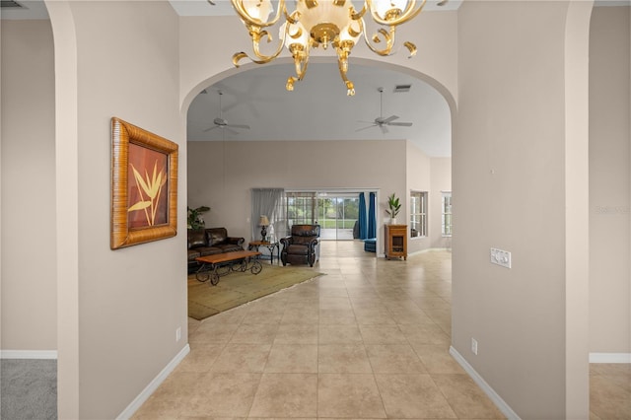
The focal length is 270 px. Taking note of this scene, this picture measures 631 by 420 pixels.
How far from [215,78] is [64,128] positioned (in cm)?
150

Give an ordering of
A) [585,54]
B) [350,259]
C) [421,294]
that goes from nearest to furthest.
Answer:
[585,54]
[421,294]
[350,259]

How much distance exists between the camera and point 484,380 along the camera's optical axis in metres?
2.07

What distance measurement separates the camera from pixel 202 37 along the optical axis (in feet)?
8.35

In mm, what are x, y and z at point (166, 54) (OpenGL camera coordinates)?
(-1298, 1350, -2311)

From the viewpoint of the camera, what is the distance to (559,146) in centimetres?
142

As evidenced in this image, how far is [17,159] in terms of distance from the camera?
247 cm

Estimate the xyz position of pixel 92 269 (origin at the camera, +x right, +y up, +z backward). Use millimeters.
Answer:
(-1291, -345, -1537)

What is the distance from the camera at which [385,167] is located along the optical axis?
7.93 meters

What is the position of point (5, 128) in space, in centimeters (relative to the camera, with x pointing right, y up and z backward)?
(-284, 74, -243)

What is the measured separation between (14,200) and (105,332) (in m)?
1.92

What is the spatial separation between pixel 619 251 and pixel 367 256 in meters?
5.88

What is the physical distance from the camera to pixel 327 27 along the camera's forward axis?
1274 mm

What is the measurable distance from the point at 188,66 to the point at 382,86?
3436 millimetres

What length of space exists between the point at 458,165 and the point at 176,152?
257 centimetres

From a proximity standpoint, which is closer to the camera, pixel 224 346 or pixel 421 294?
pixel 224 346

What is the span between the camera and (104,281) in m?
1.62

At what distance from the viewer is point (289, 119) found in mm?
6508

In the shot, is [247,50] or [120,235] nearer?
[120,235]

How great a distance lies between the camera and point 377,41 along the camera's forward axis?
144cm

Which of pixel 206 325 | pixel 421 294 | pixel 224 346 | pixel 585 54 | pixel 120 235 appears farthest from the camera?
pixel 421 294

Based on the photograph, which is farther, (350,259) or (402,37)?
(350,259)

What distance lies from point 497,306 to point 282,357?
1.91 m
